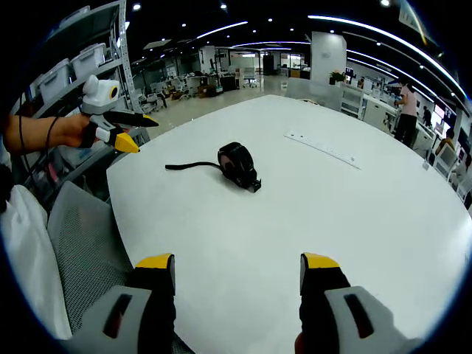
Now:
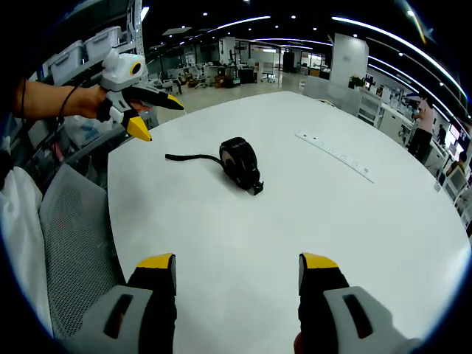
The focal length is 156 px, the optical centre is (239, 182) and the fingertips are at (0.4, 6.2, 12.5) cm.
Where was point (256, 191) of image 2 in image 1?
[255, 188]
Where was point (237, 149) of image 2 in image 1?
[235, 152]
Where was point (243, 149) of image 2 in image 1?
[240, 152]
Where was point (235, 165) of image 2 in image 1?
[234, 167]
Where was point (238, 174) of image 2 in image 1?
[238, 175]
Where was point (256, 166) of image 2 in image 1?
[252, 166]
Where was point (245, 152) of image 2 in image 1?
[242, 154]
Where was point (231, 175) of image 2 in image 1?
[231, 177]
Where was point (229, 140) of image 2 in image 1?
[226, 145]
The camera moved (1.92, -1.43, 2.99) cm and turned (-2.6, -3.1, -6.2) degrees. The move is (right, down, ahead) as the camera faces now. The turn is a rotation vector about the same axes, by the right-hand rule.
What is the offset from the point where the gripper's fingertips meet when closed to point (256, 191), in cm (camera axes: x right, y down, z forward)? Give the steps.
Match in image 1: (255, 188)
Lens distortion: small
Without the rotation = (255, 188) rotated by (2.6, 3.1, 6.2) degrees = (263, 183)
Shift in y = 183 − 191 = -8 px, too small to triangulate
Estimated depth ≈ 30.4 cm
Right of the camera = (x − centre x) × depth / focal length = (256 − 239) × 30.4 / 156 = 3.3 cm
Down from the camera = (y − centre y) × depth / focal length = (191 − 182) × 30.4 / 156 = 1.8 cm
From the fingertips = (right, down, depth) − fingertips = (3.3, 1.8, 30.4) − (0.4, 6.2, 12.5) = (2.9, -4.4, 17.9) cm
Between the fingers? no
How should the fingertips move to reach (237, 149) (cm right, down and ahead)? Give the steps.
Match in image 1: (235, 152)
Lens distortion: small
Without the rotation = (235, 152) rotated by (2.6, 3.1, 6.2) degrees = (247, 145)
Shift in x = 247 − 237 = 10 px
Pixels from centre = 247 − 239 = 8 px
Depth = (focal length × move right − pixels from centre × move ahead) / shift = (156 × 1.92 − 8 × 2.99) / 10 = (299.52 − 23.92) / 10 = 275.6 / 10 = 27.6 cm
Right of the camera ≈ -0.2 cm
Down from the camera ≈ -6.0 cm
From the fingertips = (right, down, depth) − fingertips = (-0.2, -6.0, 27.6) − (0.4, 6.2, 12.5) = (-0.6, -12.2, 15.1) cm
Between the fingers? no
